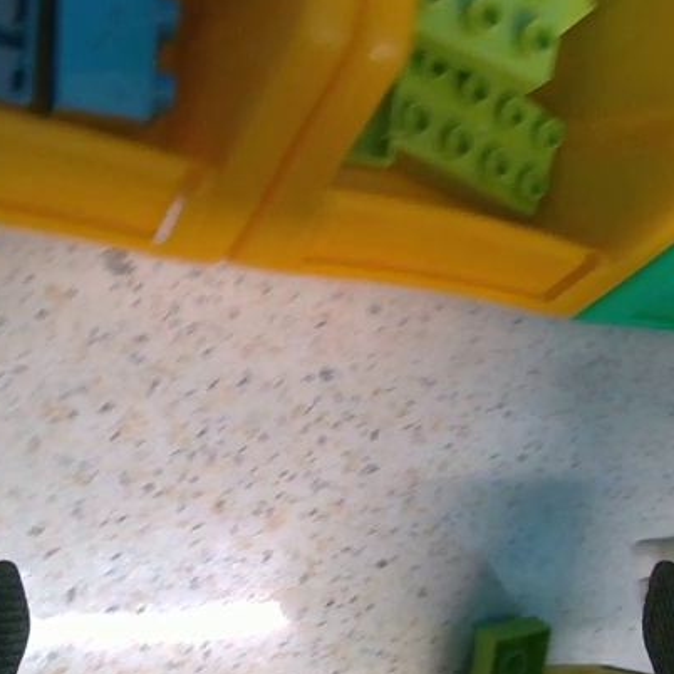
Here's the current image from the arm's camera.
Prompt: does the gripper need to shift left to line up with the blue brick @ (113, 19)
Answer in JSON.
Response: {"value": true}

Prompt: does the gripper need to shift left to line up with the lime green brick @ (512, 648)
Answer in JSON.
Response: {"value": false}

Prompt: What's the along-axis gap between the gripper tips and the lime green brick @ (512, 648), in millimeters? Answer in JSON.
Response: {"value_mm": 109}

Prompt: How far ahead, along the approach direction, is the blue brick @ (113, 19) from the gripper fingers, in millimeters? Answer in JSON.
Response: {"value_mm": 82}

